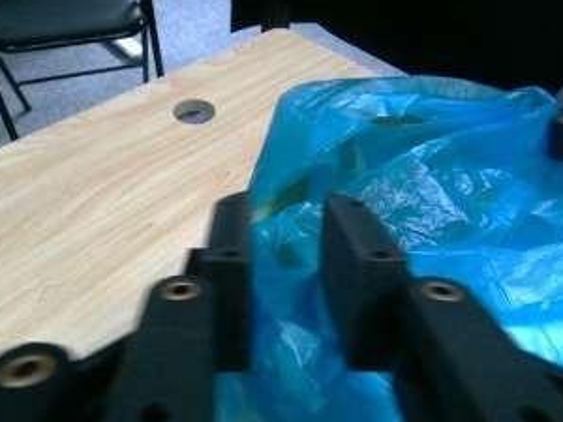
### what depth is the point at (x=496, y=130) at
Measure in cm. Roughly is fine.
The depth is 14 cm.

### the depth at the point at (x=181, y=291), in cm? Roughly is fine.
7 cm or so.

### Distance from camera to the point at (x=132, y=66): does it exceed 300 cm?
no

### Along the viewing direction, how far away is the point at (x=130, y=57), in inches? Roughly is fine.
63 in or so.

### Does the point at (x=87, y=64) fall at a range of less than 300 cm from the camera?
yes

